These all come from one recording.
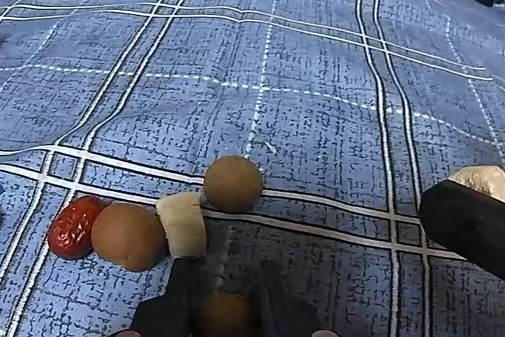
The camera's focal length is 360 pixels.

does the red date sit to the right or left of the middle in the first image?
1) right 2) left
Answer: 2
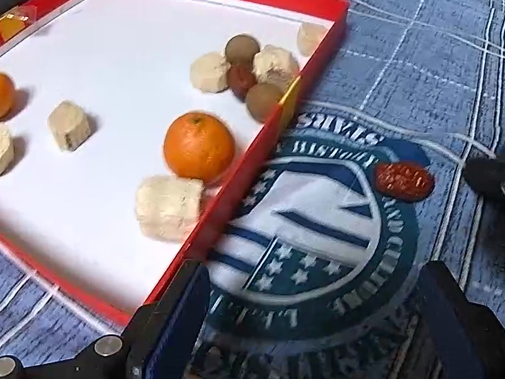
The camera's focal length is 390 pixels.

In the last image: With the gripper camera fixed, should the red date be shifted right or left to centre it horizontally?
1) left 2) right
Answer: 1
